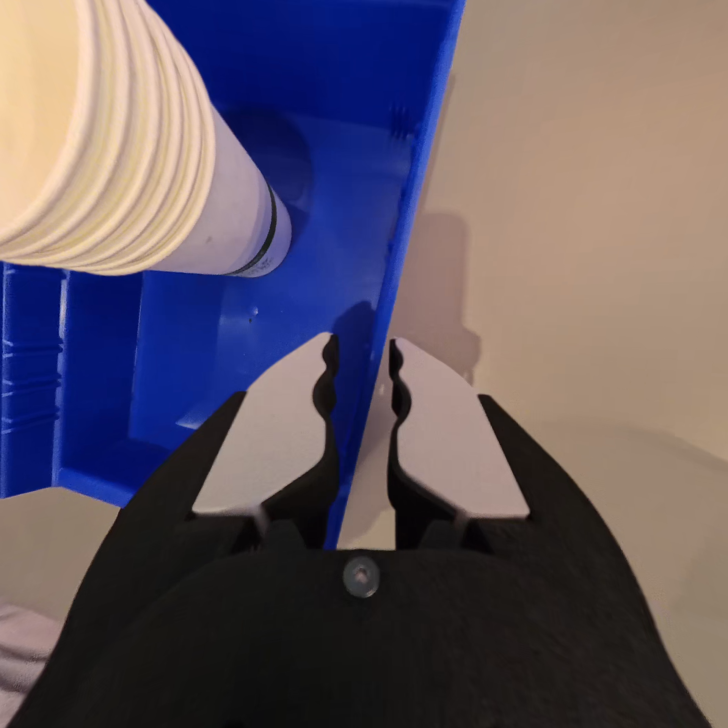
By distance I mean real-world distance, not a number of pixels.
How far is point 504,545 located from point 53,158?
0.126 meters

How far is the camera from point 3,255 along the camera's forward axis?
0.082m

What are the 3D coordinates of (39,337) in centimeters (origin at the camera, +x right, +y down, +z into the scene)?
(-19.6, -1.6, 18.4)

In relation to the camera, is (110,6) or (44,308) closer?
(110,6)

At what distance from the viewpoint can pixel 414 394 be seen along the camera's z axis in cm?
9.3

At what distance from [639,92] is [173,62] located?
236mm

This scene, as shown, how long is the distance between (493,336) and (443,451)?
0.150 metres

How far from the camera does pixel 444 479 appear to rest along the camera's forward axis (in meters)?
0.068

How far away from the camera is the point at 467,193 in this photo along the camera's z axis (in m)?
0.193

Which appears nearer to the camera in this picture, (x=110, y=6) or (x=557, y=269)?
(x=110, y=6)

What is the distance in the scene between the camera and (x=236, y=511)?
6.1 centimetres

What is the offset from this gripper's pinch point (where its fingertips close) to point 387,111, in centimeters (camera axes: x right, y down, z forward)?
(1.4, -13.5, 3.2)

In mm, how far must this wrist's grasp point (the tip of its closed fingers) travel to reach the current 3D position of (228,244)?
78

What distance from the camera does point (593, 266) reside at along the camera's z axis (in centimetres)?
18.8

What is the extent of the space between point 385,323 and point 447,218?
0.116 metres

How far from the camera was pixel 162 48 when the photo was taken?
0.274 feet

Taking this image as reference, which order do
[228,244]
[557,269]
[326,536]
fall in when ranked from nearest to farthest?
[228,244]
[326,536]
[557,269]

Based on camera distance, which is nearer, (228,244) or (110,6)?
(110,6)

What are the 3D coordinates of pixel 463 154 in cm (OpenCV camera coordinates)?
(6.2, -13.1, 19.1)

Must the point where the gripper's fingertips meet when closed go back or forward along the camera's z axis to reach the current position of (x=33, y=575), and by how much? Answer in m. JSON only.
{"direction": "forward", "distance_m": 0.161}

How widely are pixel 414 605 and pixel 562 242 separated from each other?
0.706ft

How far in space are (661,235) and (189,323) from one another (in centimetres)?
31.6

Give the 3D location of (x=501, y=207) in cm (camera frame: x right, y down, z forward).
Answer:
(8.6, -9.8, 19.2)

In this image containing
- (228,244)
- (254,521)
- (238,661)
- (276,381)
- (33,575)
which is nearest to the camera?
(238,661)

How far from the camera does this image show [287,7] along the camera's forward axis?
130 mm

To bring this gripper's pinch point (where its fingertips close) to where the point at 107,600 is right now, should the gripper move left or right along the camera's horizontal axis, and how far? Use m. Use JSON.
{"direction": "left", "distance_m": 0.040}

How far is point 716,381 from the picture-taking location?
0.186 meters
